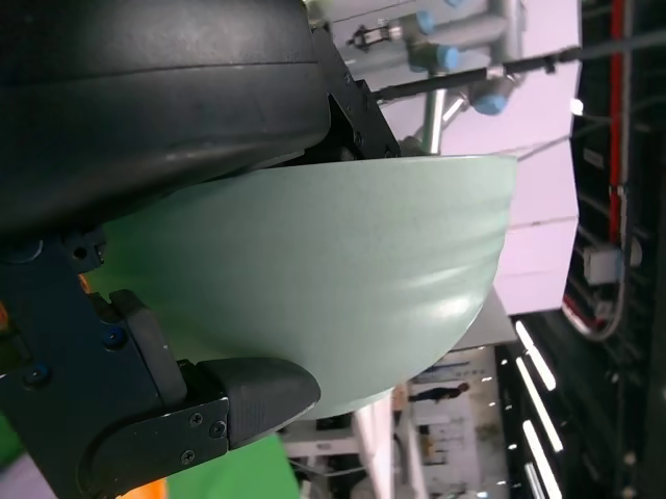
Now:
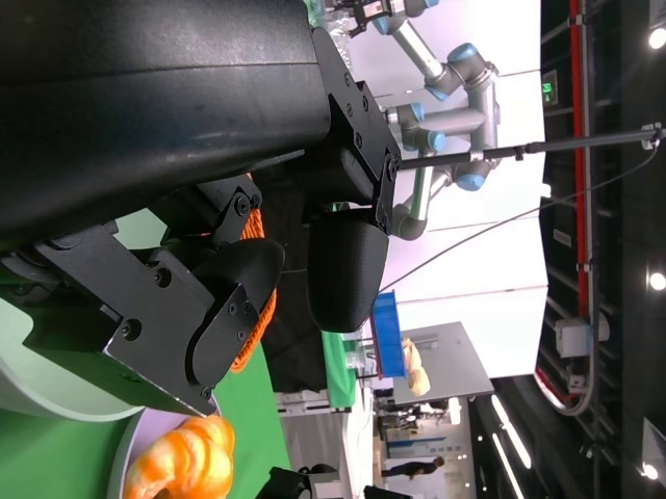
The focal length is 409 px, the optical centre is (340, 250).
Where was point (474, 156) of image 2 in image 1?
[491, 72]
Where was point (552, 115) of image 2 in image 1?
[589, 17]
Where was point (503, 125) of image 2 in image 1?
[530, 31]
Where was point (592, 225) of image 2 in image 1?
[629, 143]
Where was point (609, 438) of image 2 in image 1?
[636, 362]
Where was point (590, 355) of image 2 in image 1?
[620, 280]
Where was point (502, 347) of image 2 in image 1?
[526, 283]
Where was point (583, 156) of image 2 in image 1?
[621, 62]
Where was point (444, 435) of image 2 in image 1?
[469, 359]
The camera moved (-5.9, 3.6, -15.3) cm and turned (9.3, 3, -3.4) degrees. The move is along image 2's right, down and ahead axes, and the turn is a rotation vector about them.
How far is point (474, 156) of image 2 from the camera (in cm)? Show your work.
Match in image 1: (491, 72)
Lens distortion: small
Without the rotation = (491, 72) rotated by (-9.3, -3, 3.4) degrees = (468, 157)
Parallax in x = 468 - 474 = -6 px, too small to triangulate
Depth by eye ≈ 104.1 cm
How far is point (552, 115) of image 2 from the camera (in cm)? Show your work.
Match in image 1: (589, 17)
Lens distortion: small
Without the rotation = (589, 17) rotated by (-9.3, -3, 3.4) degrees = (555, 116)
Parallax in x = 555 - 552 = 3 px, too small to triangulate
Depth by eye ≈ 430.4 cm
